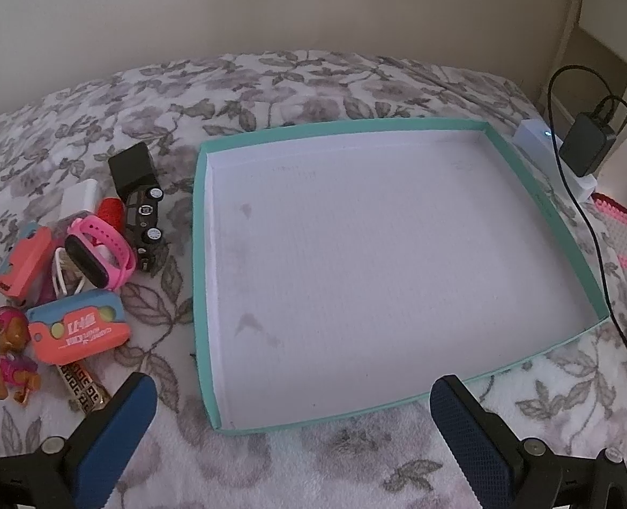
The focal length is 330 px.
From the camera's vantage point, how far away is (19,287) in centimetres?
17.9

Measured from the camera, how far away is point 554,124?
437 mm

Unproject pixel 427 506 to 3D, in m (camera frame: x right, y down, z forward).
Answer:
(0.069, 0.141, 0.139)

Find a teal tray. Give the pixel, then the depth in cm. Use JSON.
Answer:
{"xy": [547, 201], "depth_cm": 23.7}

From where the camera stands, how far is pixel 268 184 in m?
0.27

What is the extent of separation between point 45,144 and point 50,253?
26.8 centimetres

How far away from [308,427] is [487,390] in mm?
116

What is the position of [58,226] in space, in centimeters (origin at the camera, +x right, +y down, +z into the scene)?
(-24.7, -3.2, 25.1)

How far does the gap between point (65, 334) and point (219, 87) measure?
1.135ft

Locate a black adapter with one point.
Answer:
[587,142]

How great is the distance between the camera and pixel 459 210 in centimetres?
25.7

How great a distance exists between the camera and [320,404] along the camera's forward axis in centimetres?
17.5

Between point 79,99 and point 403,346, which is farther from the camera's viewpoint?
point 79,99

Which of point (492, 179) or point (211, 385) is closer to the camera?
point (211, 385)

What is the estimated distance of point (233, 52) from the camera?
478 millimetres

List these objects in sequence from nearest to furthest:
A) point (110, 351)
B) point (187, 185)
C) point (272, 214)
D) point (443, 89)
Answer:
point (110, 351)
point (272, 214)
point (187, 185)
point (443, 89)

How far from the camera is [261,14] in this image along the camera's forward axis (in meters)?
0.42

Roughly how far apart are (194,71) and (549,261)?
1.650 ft

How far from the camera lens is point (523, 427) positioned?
0.16 metres
